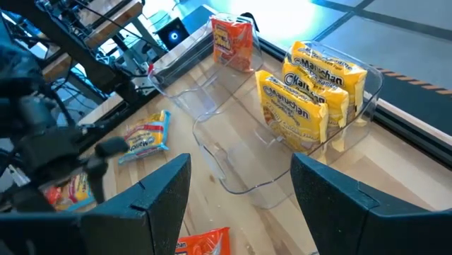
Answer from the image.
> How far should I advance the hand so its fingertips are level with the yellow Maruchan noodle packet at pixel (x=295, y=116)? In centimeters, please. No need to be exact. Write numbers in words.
twenty-two centimetres
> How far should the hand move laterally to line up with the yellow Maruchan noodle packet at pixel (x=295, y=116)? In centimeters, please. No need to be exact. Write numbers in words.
nine centimetres to the right
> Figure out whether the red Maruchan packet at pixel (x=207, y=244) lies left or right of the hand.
left
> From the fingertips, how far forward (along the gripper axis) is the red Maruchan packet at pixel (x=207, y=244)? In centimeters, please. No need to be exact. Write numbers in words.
sixteen centimetres
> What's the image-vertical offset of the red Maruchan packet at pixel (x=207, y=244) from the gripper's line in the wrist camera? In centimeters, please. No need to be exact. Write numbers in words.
twenty-three centimetres down
